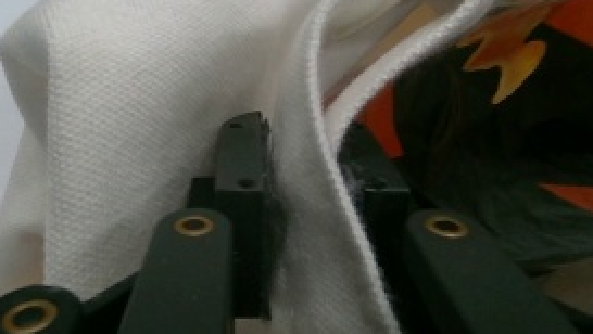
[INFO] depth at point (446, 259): 6.9cm
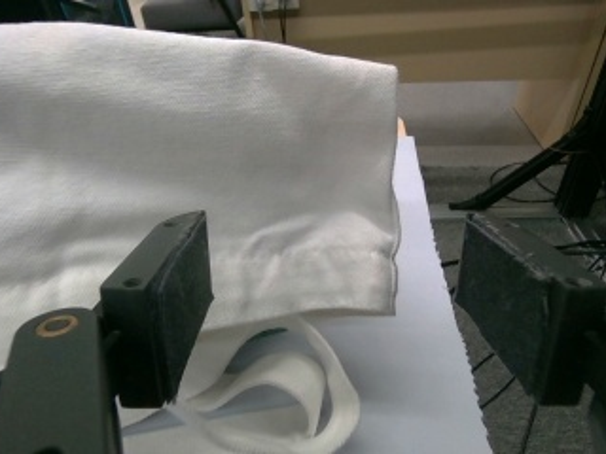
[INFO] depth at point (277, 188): 17.1cm
